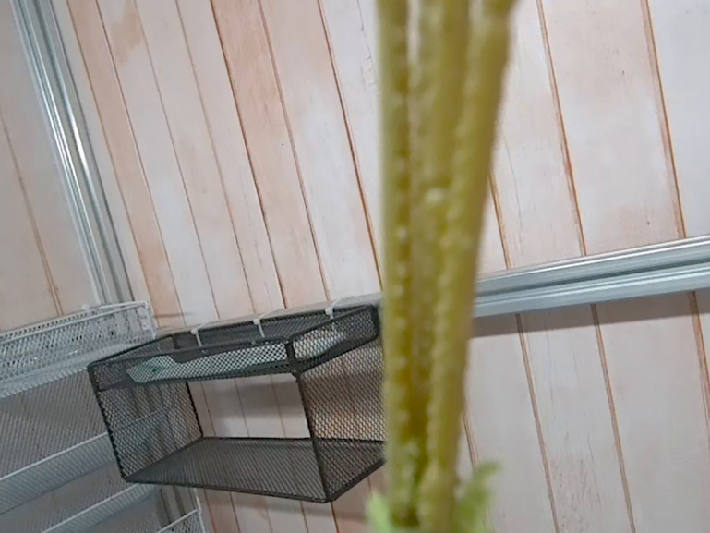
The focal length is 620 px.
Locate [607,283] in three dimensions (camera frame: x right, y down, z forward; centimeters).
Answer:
(18.1, 1.2, 42.8)

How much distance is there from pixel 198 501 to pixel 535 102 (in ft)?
2.238

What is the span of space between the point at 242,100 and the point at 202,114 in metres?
0.067

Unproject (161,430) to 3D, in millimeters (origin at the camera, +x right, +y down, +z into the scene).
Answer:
(-228, 186, 749)

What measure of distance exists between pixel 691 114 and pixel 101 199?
736 millimetres

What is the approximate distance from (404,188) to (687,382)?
18.42 inches

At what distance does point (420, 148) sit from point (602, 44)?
1.500 ft

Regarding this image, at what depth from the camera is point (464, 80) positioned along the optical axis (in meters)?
0.053

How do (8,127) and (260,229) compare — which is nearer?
(260,229)

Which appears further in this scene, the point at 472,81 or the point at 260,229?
the point at 260,229

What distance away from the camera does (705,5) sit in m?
0.405

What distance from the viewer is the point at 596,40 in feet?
1.491

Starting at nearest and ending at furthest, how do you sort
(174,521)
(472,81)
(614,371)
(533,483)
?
(472,81)
(614,371)
(533,483)
(174,521)

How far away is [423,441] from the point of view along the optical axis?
2.49 inches

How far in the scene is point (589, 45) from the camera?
1.505ft

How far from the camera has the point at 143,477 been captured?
681 mm

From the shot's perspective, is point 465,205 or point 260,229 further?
point 260,229

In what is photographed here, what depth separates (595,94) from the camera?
18.16 inches

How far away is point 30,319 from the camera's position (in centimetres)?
81.1

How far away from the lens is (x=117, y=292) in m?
0.873

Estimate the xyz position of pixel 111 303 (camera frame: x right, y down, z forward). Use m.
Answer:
(-0.325, 0.050, 0.867)

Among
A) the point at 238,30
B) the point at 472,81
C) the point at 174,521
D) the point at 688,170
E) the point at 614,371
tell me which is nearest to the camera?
the point at 472,81

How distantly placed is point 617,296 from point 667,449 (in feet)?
0.452
